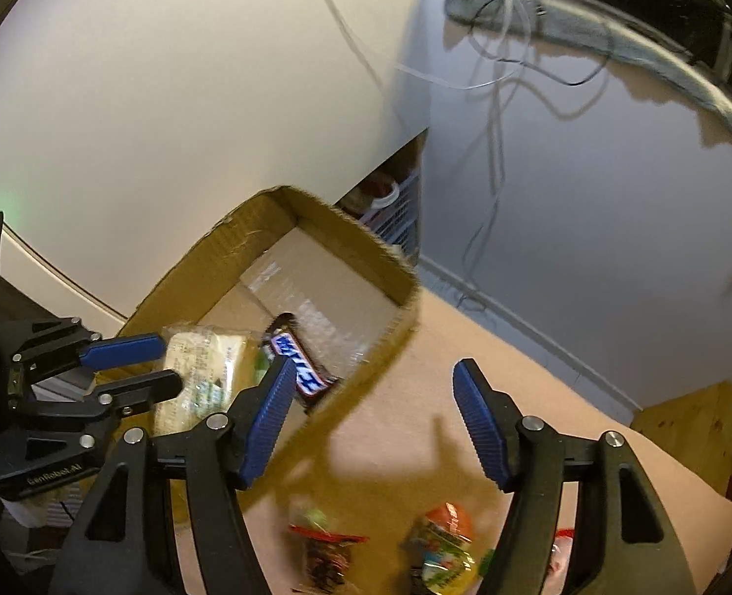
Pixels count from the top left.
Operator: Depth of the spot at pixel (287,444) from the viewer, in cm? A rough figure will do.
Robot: Around 15 cm.
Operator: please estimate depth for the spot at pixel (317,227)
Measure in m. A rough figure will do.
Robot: About 0.26 m.
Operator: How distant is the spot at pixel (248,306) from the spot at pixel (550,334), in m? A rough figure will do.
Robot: I'd say 0.82 m.
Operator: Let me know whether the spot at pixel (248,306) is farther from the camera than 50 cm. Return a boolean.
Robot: False
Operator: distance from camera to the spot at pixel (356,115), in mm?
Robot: Somewhere near 391 mm.
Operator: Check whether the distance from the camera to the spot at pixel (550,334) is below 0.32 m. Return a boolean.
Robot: False
